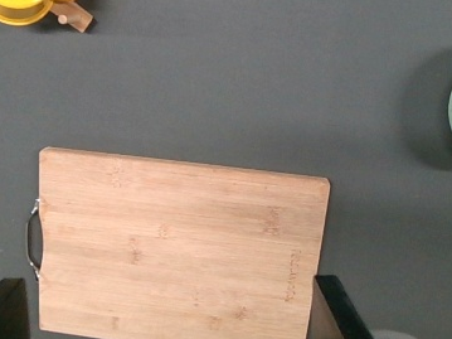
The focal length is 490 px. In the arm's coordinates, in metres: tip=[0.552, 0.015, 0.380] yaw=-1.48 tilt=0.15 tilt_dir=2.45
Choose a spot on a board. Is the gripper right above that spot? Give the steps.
Board: pixel (173, 252)
Spot straight below the gripper: (229, 112)
Gap right in the image ≈ -0.067 m
Gap up in the image ≈ -0.165 m
Image right, in the arm's axes = (cos(yaw), sin(yaw)) = (cos(-1.48), sin(-1.48)) = (0.091, -0.996)
Image up, in the arm's axes = (-sin(yaw), cos(yaw)) = (0.996, 0.091)
Move = gap right × image right + gap up × image up = -0.067 × (0.091, -0.996) + (-0.165) × (0.996, 0.091) = (-0.170, 0.052) m
Target = tip + move = (0.552, 0.015) + (-0.170, 0.052) = (0.382, 0.067) m
Distance to move = √((-0.170)² + 0.052²) = 0.178 m
Lined up (within 0.02 m)? 0.178 ≥ 0.02, so no
